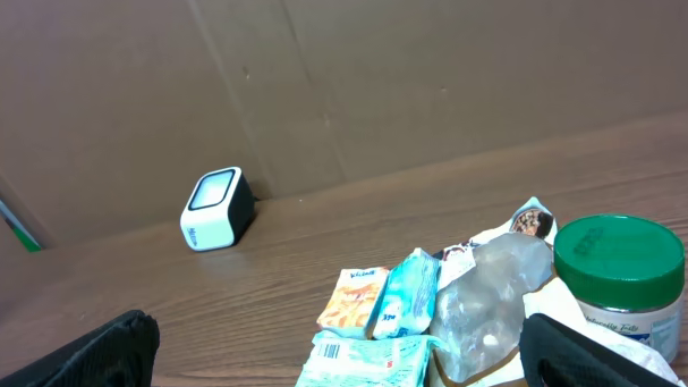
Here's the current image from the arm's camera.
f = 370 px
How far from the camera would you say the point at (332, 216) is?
The point at (332, 216) sits 0.557 meters from the camera.
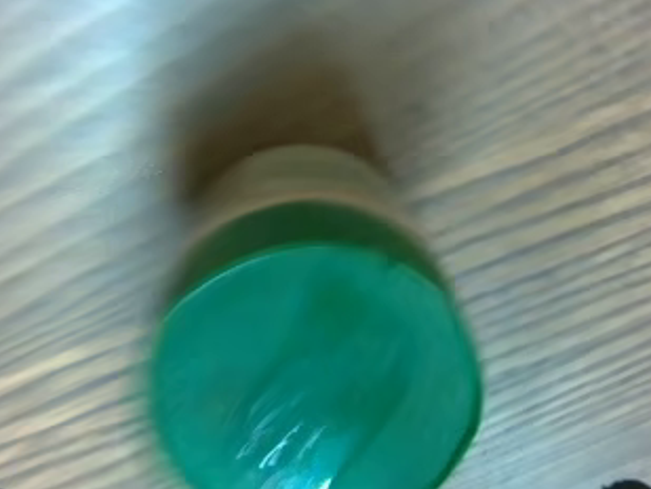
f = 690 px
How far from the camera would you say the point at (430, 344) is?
The point at (430, 344) sits 0.127 meters from the camera.
